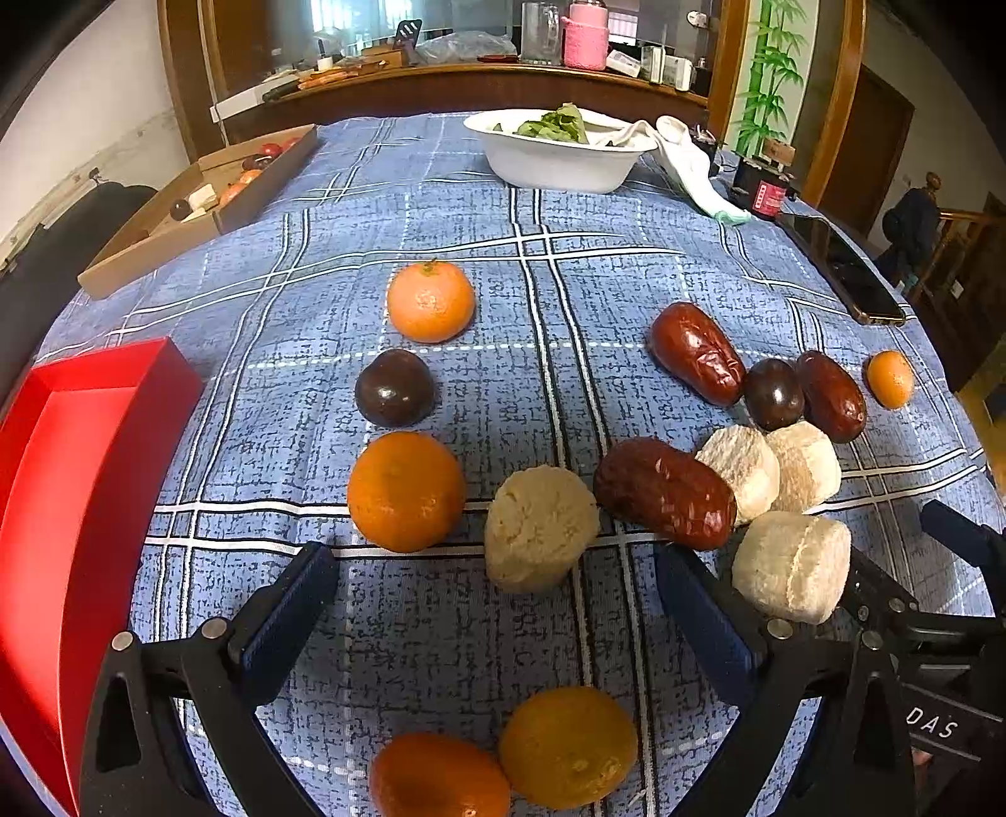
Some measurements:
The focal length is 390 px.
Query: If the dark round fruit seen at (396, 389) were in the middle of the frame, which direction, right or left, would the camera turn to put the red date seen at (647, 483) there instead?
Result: right
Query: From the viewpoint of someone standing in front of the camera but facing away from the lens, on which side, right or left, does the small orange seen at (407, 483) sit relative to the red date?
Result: left
